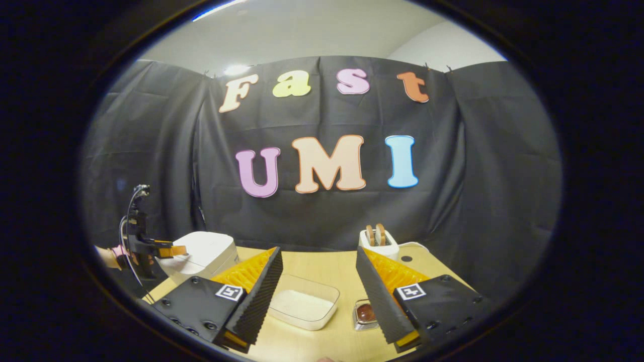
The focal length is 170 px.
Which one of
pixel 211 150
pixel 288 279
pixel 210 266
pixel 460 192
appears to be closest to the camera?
pixel 210 266

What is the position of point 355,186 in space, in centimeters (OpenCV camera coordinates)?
(16.8, 0.6, 80.0)

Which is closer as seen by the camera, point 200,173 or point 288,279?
point 288,279

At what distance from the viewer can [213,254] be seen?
38.0cm

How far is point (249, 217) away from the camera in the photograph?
0.850 m

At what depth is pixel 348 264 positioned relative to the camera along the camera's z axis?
2.061 feet

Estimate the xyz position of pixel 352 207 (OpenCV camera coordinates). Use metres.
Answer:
(0.153, 0.132, 0.811)

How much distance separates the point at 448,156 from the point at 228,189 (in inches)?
50.40

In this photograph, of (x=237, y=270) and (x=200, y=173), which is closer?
(x=237, y=270)

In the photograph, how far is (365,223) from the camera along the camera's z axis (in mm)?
808

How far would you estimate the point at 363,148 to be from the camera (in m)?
0.782

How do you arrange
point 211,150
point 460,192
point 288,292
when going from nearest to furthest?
point 288,292, point 460,192, point 211,150

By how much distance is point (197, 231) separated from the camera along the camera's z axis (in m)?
0.733

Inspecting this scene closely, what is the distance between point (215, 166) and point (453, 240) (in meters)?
1.546

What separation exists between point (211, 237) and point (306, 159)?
60.9cm

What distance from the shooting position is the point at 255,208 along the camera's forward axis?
845mm

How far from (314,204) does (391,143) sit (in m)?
0.541

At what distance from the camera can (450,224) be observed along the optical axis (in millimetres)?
711

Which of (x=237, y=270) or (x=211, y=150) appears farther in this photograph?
(x=211, y=150)

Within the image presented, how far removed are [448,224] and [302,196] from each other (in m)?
0.886

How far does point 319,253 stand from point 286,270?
207 millimetres

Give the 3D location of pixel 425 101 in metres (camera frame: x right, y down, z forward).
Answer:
(0.646, -0.594, 0.723)

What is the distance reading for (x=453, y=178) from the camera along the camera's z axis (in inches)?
27.39
